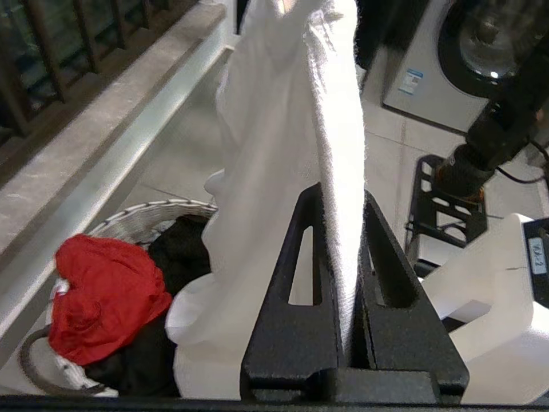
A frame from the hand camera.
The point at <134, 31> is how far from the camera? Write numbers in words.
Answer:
one hundred nine centimetres
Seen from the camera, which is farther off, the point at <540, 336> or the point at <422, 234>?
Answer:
the point at <422, 234>
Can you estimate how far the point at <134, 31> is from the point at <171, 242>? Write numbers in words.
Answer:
seventy-one centimetres
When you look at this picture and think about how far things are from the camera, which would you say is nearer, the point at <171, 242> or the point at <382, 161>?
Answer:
the point at <171, 242>
